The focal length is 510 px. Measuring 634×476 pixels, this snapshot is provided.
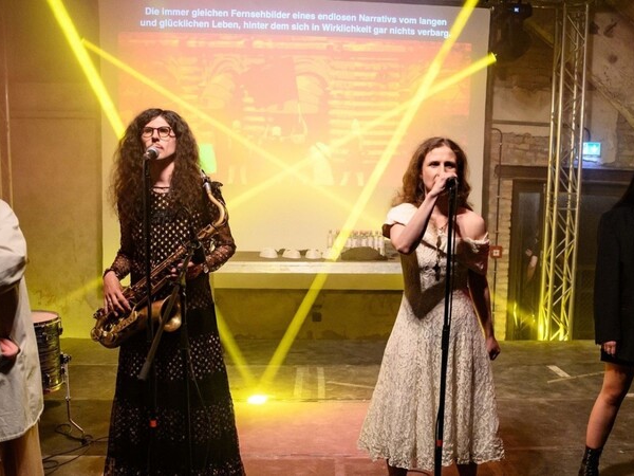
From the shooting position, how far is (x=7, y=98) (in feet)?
17.4

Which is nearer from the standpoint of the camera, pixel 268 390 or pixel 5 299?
pixel 5 299

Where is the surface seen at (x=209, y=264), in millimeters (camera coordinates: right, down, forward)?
(-450, 113, 2144)

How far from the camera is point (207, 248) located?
2210mm

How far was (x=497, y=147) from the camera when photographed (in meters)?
5.95

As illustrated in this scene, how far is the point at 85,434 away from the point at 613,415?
3.15 m

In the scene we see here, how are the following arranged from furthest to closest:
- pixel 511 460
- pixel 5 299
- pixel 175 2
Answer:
pixel 175 2, pixel 511 460, pixel 5 299

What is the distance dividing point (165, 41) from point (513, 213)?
14.2 feet

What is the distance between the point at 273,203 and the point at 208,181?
3.26 meters

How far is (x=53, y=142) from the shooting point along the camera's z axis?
556 cm

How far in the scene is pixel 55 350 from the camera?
314 cm

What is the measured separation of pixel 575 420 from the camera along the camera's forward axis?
3.68 metres

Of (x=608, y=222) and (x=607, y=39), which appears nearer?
(x=608, y=222)

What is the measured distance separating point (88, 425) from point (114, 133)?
3.10 meters

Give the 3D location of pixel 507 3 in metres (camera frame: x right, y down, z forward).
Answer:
(1.96, -2.40, 5.25)

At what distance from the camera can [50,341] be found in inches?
122

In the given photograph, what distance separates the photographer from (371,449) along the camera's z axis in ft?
7.19

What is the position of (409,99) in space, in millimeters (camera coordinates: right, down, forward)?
(995, -1484, 5502)

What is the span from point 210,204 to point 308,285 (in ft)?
12.2

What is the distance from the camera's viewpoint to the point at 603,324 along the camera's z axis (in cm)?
253

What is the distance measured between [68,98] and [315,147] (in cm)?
273

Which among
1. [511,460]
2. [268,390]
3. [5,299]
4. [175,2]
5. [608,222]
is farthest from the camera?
[175,2]

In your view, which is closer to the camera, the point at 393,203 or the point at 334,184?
the point at 393,203
